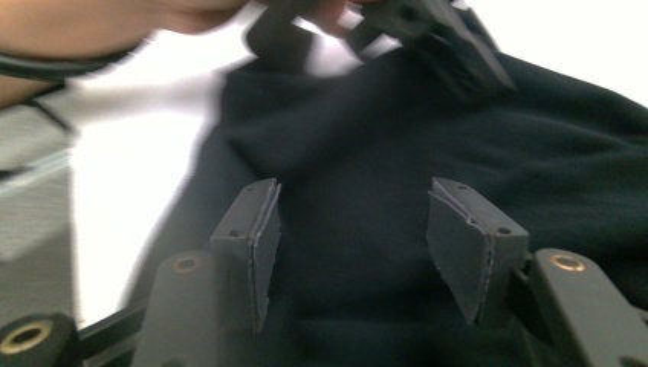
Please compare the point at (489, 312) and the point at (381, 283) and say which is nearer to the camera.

The point at (489, 312).

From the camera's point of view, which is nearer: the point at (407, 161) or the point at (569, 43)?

The point at (407, 161).

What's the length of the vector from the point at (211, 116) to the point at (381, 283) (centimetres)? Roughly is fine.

Around 15 cm.

